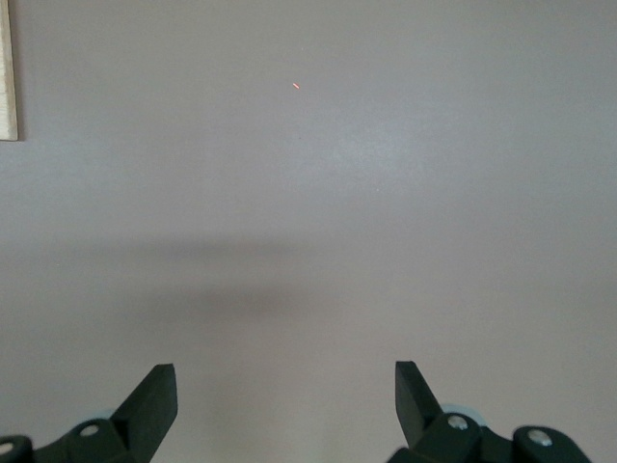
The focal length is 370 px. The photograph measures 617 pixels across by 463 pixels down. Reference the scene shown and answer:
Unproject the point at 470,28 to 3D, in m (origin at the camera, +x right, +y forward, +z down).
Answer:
(0.230, 0.532, -0.295)

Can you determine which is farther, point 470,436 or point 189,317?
point 189,317

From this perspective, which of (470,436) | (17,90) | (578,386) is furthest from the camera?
(578,386)

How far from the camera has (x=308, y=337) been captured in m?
0.591

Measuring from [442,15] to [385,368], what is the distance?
1.767ft

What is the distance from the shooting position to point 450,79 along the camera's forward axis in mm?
542

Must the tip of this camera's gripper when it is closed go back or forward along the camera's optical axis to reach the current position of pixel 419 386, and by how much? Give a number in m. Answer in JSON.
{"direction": "back", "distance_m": 0.038}

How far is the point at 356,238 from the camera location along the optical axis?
1.876 ft

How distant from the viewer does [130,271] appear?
578 mm

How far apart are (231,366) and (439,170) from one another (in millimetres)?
445

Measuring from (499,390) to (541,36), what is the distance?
1.789 feet

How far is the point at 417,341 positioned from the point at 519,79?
0.423m

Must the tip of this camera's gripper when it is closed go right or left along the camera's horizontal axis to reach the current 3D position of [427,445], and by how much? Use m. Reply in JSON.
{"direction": "right", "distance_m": 0.041}

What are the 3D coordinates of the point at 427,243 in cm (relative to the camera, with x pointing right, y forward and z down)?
(17.9, 57.3, 1.6)

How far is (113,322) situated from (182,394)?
161 millimetres

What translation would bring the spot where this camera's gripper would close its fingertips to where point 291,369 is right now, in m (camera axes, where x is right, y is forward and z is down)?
(-0.020, 0.434, 0.160)

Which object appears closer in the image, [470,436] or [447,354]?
[470,436]

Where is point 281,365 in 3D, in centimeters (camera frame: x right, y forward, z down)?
(-4.6, 59.7, 21.2)

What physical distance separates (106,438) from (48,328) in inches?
24.23

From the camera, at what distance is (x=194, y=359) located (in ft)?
1.954

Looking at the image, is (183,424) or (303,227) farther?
(183,424)

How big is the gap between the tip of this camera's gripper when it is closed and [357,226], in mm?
420

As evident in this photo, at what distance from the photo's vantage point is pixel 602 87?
54.2 centimetres

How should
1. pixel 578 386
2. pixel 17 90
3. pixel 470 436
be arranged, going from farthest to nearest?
pixel 578 386
pixel 17 90
pixel 470 436

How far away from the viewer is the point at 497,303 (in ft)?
1.918

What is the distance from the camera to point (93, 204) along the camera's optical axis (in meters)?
0.566

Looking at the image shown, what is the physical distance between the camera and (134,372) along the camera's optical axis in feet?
1.961
